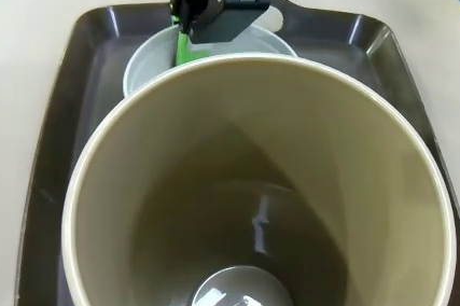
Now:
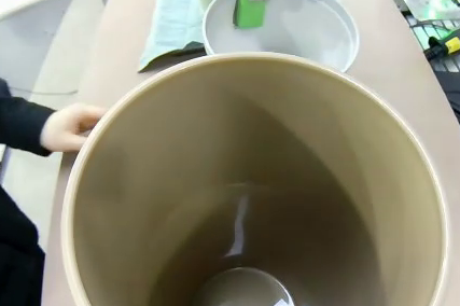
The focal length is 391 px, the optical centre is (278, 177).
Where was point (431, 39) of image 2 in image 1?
out of view
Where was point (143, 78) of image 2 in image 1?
out of view
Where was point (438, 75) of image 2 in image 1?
hidden
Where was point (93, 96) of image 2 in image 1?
out of view
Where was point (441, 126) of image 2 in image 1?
out of view
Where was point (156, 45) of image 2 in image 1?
out of view
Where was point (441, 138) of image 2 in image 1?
out of view
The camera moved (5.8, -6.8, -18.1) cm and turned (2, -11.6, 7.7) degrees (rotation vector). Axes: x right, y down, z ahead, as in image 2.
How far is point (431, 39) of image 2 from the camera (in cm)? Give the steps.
Same point in image 1: out of view, so can't triangulate
Estimated depth ≈ 76.7 cm
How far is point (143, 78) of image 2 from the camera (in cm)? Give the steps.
Same point in image 1: out of view, so can't triangulate
Estimated depth ≈ 61.9 cm
